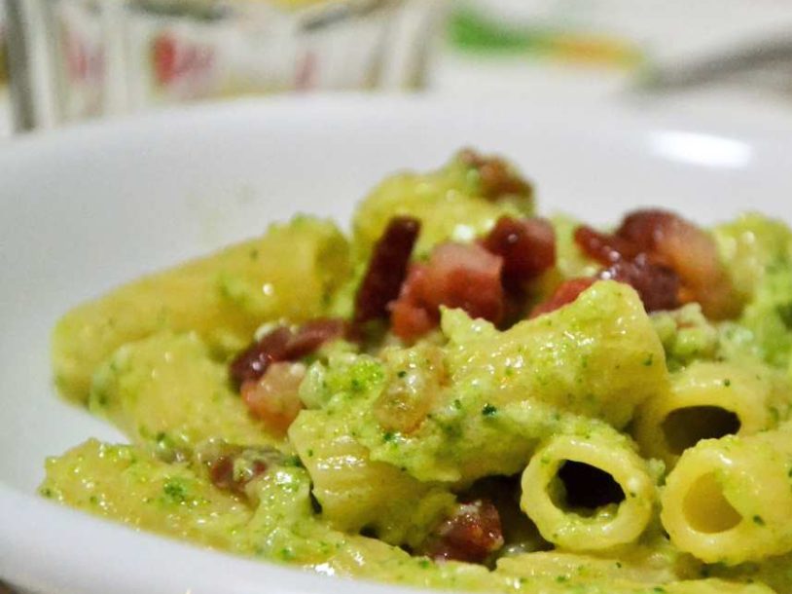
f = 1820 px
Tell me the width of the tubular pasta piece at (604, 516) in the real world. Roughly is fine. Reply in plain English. Maybe 15 mm.
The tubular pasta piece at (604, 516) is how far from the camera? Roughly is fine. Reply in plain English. 206 mm, roughly.
